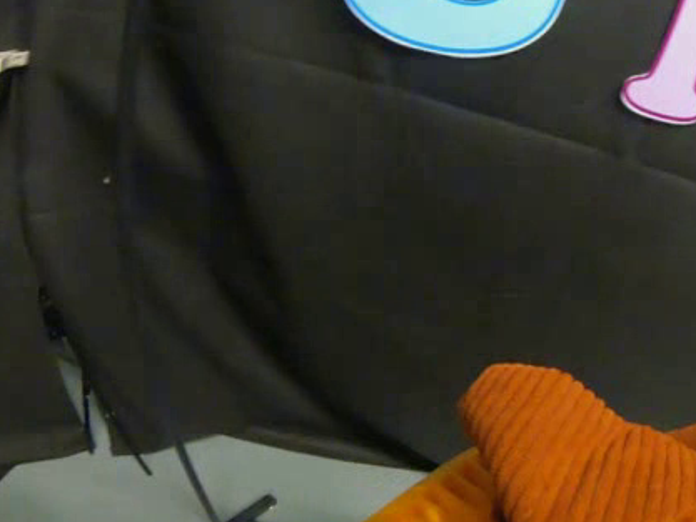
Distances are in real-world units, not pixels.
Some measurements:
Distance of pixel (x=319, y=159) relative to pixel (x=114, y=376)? 71.0 centimetres
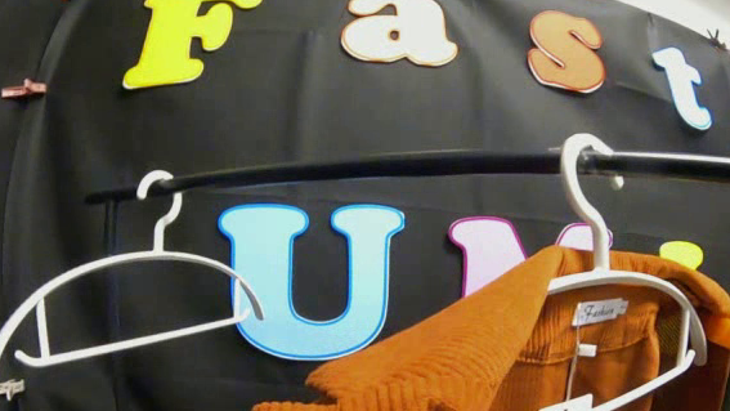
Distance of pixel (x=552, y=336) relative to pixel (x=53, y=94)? 106.7 centimetres
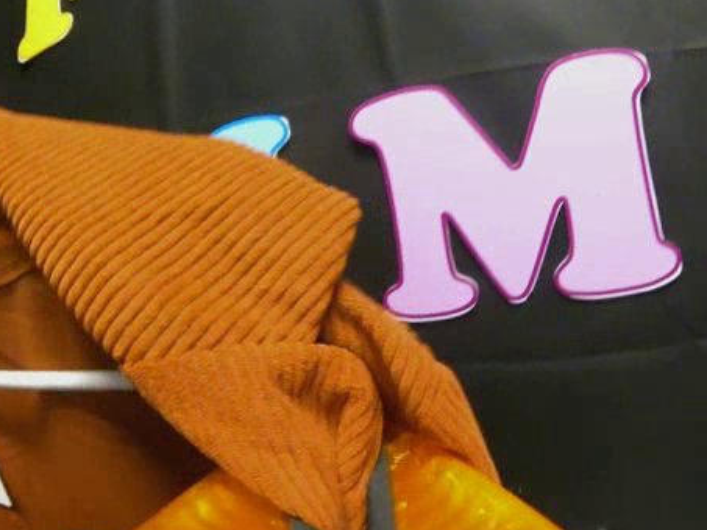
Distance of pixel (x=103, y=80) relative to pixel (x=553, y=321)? 72.3 centimetres
